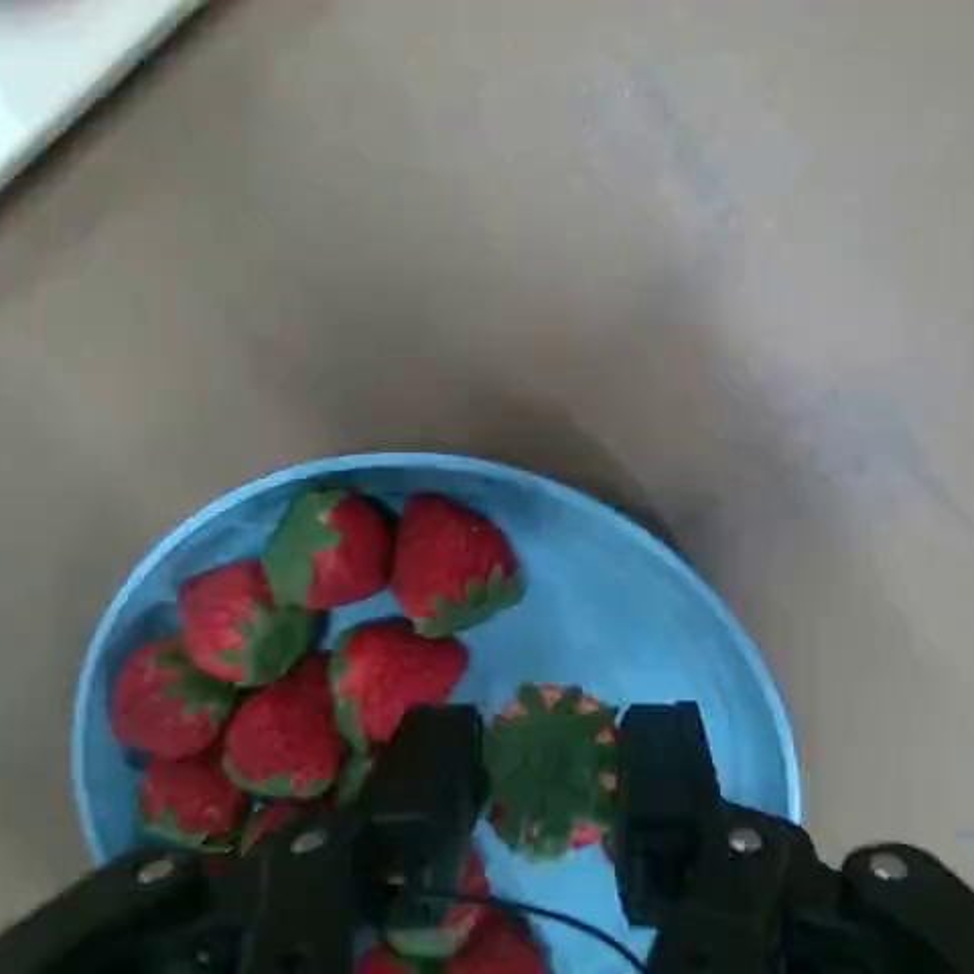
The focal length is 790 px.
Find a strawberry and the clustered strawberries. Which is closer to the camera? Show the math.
Strawberry: pixel (552, 761), depth ~ 14.2 cm
Clustered strawberries: pixel (285, 733), depth ~ 20.3 cm
Compare the depths: 14.2 < 20.3
Closer: strawberry
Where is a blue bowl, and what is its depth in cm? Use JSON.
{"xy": [757, 688], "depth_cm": 19.8}
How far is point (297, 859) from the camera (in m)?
0.097
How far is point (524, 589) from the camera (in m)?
0.216
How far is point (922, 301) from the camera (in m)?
0.196
